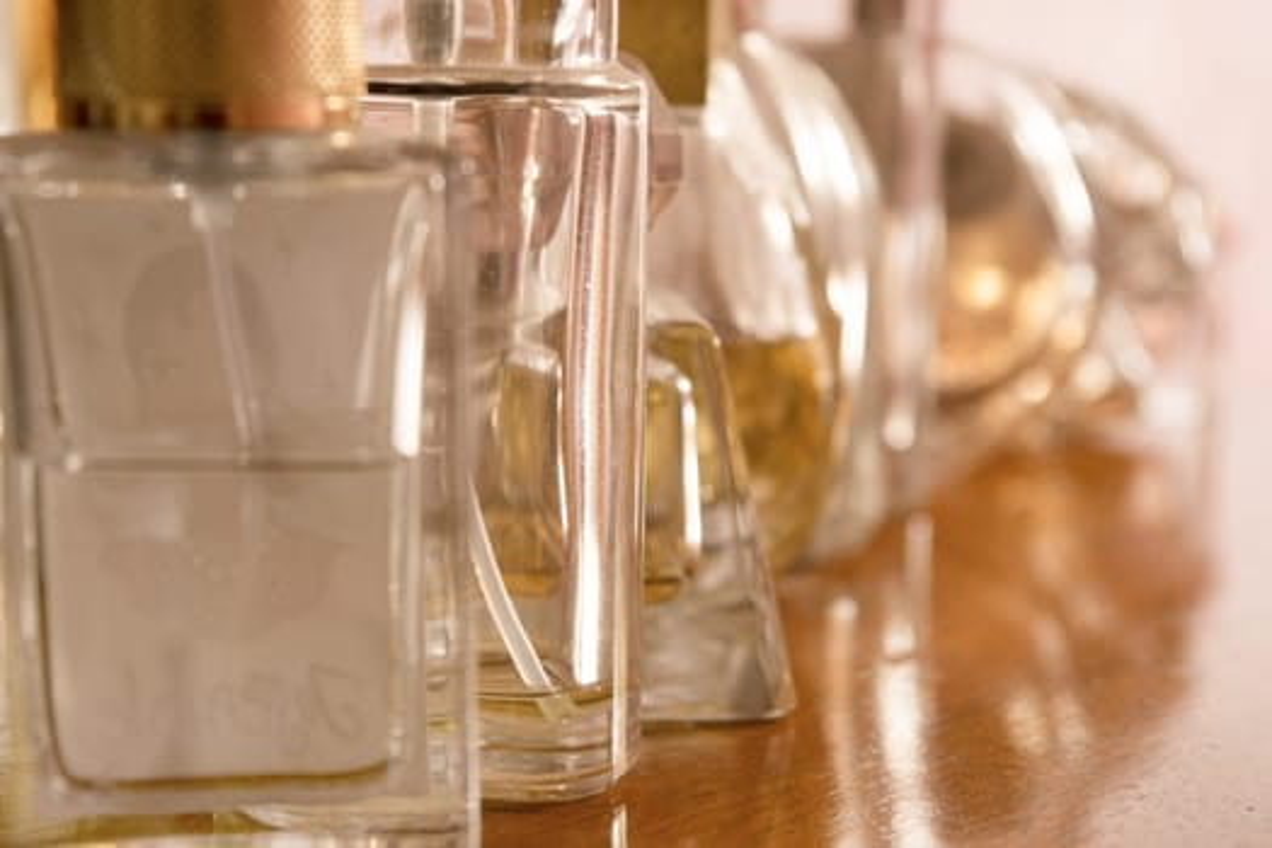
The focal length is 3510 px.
Input: Compute the norm of the vector from the perfume bottle located at 839,267 to pixel 151,713. Use mm. Answer in JSON.
Output: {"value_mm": 156}
Input: So which is further, the perfume bottle located at 839,267 or pixel 151,713? Answer in JSON.
Output: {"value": "perfume bottle located at 839,267"}
Input: How far does pixel 430,708 lie from the point of view of this shot (mm)? Answer in JSON.
Output: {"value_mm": 342}
Input: How far away does pixel 190,430 sit from the point where this was shot (mm)? Answer in JSON.
Output: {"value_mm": 330}
